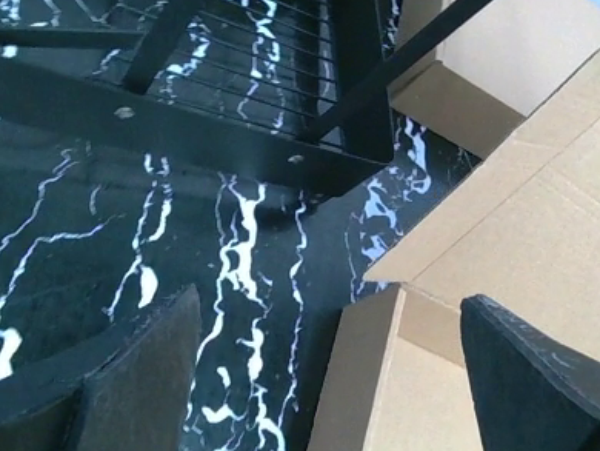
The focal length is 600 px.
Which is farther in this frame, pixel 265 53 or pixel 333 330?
pixel 265 53

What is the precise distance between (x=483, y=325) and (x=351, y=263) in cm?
28.4

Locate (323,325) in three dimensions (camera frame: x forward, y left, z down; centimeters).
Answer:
(37.7, -1.5, 6.3)

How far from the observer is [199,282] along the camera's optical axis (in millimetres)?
346

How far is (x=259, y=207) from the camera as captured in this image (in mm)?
380

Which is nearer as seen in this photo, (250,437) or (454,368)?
(250,437)

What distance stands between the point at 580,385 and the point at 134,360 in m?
0.069

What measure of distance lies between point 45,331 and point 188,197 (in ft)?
0.352

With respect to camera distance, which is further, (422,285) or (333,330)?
(333,330)

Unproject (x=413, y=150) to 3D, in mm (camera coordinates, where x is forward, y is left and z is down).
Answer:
(462, -88, -58)

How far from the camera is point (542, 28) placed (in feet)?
1.609

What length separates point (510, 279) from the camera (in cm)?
33.0

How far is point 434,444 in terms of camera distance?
0.388 metres

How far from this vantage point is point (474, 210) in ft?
0.982

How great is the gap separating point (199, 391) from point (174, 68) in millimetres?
196

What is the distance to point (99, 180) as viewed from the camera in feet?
1.102

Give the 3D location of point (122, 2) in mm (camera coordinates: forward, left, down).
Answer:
(376, 109, -137)

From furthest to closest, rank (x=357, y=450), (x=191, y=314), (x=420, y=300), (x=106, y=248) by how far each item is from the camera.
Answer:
(x=420, y=300)
(x=106, y=248)
(x=357, y=450)
(x=191, y=314)

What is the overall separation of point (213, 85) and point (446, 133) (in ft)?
0.641

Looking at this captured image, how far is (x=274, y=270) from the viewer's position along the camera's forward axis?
372 millimetres

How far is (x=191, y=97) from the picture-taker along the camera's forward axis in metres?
0.380

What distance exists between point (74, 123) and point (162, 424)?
0.214 metres

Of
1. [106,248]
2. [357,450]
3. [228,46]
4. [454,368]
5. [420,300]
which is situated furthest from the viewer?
[454,368]
